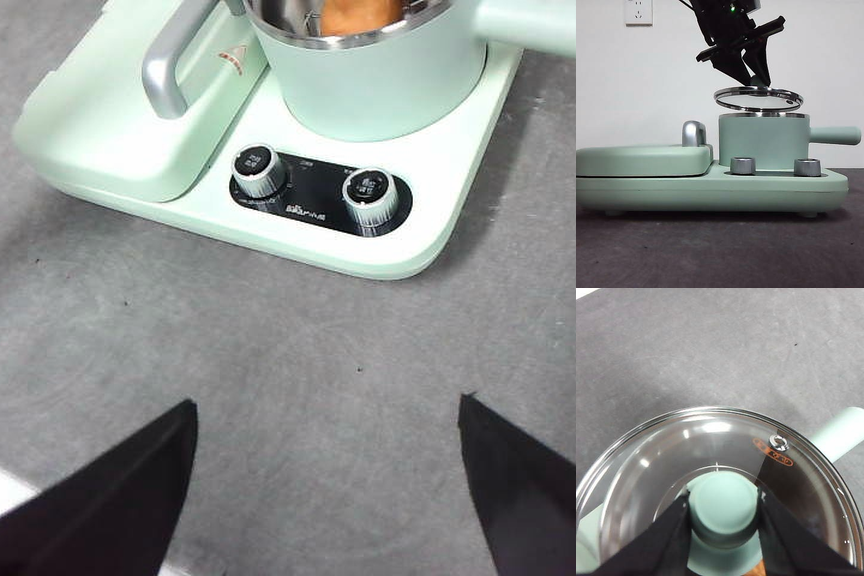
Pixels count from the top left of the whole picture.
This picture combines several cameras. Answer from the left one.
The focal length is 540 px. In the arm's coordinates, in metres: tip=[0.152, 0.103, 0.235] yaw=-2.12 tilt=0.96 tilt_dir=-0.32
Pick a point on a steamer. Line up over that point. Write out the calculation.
Steamer: at (386, 71)
Spot straight below the gripper: (441, 541)
Gap right in the image ≈ 0.007 m (measured parallel to the ground, though from here the point appears left of the landing spot)
Gap up in the image ≈ 0.240 m
Image right, in the arm's axes = (cos(yaw), sin(yaw)) = (cos(-2.12), sin(-2.12)) = (-0.522, -0.853)
Image up, in the arm's axes = (-sin(yaw), cos(yaw)) = (0.853, -0.522)
Move = gap right × image right + gap up × image up = 0.007 × (-0.522, -0.853) + 0.240 × (0.853, -0.522) = (0.201, -0.131) m
Target = tip + move = (0.152, 0.103) + (0.201, -0.131) = (0.353, -0.028) m
Length of the move = √(0.201² + (-0.131)²) = 0.240 m
Lined up already (within 0.02 m)? 0.240 ≥ 0.02, so no
